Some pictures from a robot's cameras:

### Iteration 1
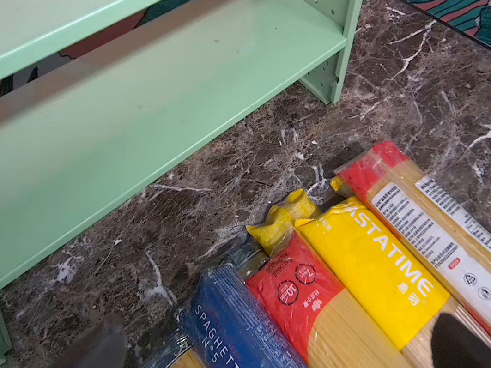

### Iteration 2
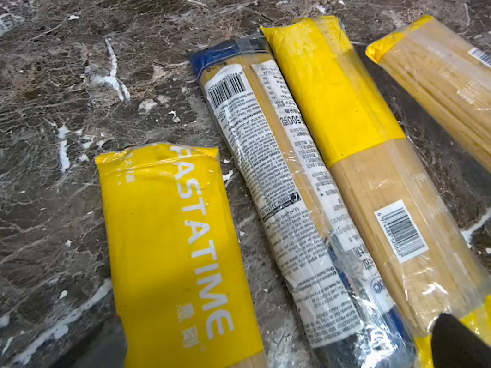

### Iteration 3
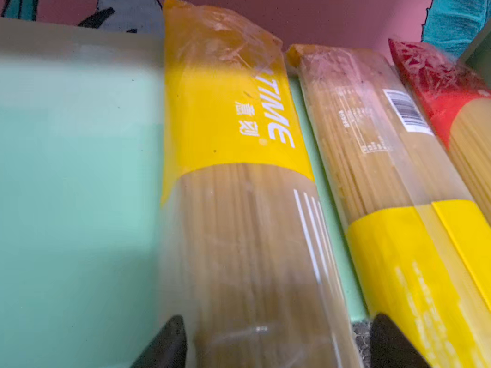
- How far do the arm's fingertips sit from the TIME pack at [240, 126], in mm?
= 86
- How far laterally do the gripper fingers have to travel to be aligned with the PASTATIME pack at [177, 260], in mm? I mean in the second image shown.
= left by 61
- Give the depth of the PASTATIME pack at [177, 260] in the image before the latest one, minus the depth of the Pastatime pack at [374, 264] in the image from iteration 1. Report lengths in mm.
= -129
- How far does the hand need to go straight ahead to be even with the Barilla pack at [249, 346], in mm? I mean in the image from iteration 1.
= 107
